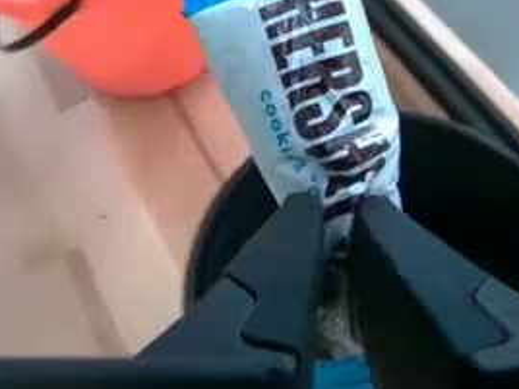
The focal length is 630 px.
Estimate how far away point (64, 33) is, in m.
0.329
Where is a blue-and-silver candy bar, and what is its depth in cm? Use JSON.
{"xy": [308, 51], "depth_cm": 9.9}
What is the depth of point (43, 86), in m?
0.440
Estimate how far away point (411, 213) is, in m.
0.318
